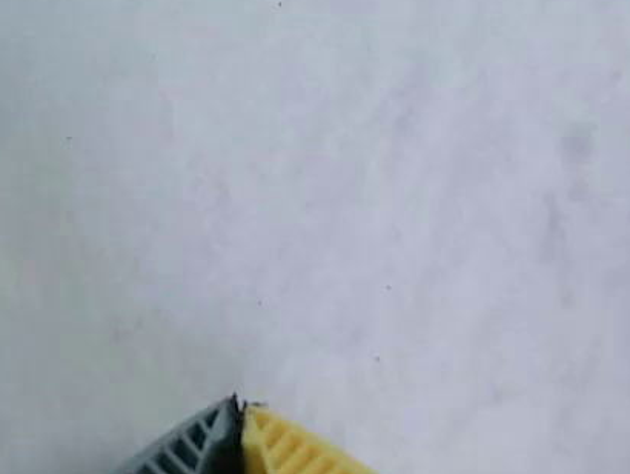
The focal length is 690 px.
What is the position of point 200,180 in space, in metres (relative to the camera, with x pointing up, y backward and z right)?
(0.014, -0.175, -0.029)

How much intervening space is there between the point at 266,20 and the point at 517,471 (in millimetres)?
131

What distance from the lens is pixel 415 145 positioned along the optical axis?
0.18 metres

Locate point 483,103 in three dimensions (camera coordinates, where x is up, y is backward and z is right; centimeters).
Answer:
(3.4, -18.4, 4.3)

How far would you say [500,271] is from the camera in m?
0.17

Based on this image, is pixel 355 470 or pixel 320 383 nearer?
pixel 355 470

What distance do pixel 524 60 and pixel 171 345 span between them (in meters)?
0.12

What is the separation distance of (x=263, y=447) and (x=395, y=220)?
7.6cm

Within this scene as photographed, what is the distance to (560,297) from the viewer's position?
0.16 meters

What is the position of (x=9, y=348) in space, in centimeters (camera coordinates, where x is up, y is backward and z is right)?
(-2.6, -15.7, -7.1)

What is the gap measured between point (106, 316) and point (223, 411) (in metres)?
0.05

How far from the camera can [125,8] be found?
196 mm

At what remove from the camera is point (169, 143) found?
0.18 metres

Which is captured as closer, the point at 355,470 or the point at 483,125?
the point at 355,470

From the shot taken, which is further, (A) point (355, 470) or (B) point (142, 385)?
(B) point (142, 385)

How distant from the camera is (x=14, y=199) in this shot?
17.3cm

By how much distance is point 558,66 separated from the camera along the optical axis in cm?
18.8

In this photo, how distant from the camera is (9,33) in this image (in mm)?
192

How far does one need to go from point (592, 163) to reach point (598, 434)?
6.6 cm

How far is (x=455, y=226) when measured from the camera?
0.17 m

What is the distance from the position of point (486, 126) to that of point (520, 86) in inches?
0.60
